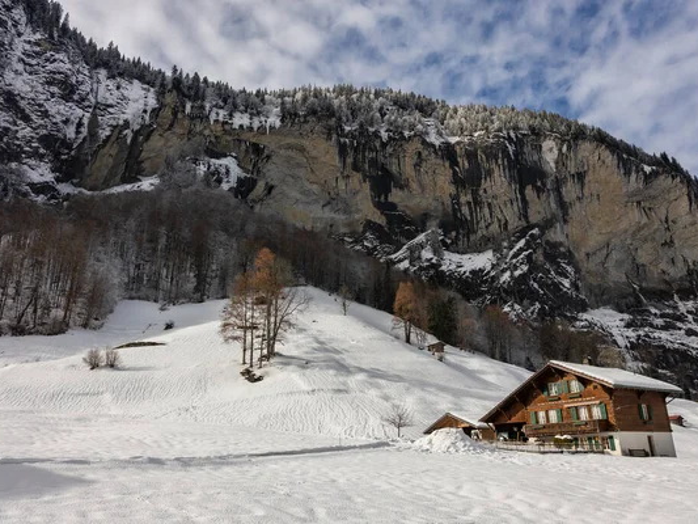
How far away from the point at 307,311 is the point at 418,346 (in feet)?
50.9

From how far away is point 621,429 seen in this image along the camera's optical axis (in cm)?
2443

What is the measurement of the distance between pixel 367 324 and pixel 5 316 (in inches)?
1595

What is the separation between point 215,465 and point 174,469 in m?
1.35

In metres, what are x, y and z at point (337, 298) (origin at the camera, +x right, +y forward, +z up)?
(-1.91, 72.34, -5.97)

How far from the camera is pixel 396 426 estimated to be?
2781cm

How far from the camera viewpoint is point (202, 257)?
7874cm

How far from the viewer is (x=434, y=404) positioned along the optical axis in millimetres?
33718

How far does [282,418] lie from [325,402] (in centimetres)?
378

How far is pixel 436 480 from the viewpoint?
10.6 metres

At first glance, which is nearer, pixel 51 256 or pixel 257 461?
pixel 257 461

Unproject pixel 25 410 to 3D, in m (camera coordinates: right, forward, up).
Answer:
(-18.68, 25.69, -8.61)

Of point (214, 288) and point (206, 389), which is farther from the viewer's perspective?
point (214, 288)

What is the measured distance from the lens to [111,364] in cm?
3620

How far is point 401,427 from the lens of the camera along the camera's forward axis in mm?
27809

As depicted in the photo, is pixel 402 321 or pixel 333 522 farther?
pixel 402 321

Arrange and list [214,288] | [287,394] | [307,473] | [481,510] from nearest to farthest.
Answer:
[481,510] < [307,473] < [287,394] < [214,288]

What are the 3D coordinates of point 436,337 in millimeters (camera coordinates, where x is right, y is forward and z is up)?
(13491, 67375, -11605)

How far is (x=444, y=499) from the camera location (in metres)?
7.98

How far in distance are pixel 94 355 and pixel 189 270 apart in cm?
4449

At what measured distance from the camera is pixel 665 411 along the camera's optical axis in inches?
1047

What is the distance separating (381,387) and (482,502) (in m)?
28.2

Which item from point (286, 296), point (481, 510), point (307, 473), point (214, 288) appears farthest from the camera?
point (214, 288)
